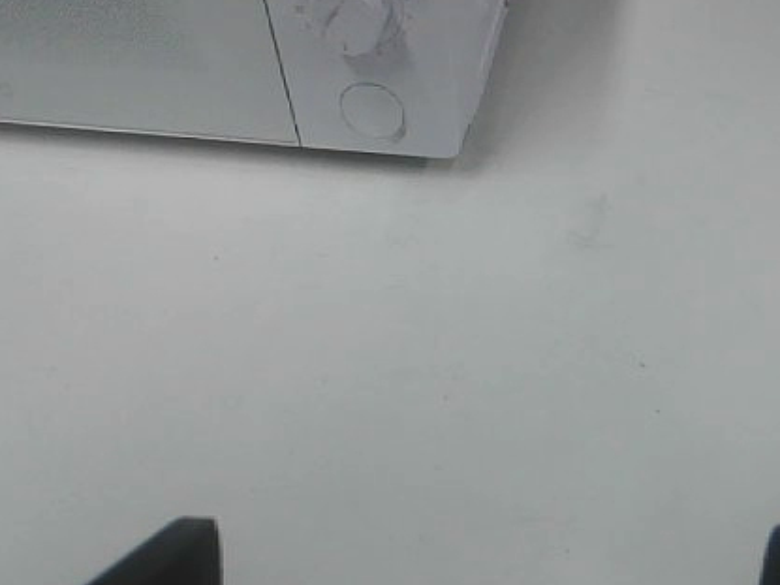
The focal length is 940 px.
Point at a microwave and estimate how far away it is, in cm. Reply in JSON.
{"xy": [346, 40], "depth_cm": 45.3}
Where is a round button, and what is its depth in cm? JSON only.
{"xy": [371, 108], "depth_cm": 50.1}
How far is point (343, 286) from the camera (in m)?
0.485
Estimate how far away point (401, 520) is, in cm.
39.7
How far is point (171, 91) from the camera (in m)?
0.516
